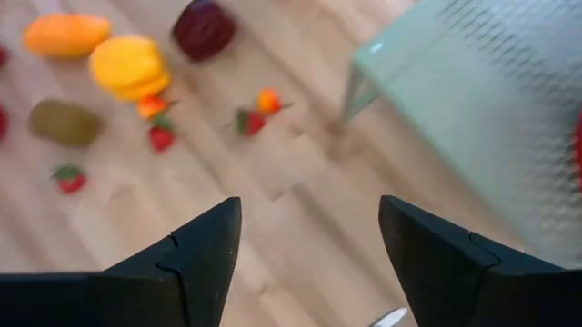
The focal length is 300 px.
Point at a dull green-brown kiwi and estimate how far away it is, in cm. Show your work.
Position in the image: (64, 123)
Edges: (58, 142), (72, 103)
Size in the image = √((72 - 58)² + (142 - 103)²) = 41 px
Real size ≈ 5.2 cm
Distance = focal length · real size / size in the image = 300 · 5.2 / 41 = 38.0 cm
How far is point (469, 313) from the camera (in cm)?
6.2
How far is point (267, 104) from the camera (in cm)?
37.6
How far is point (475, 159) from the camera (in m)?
0.24
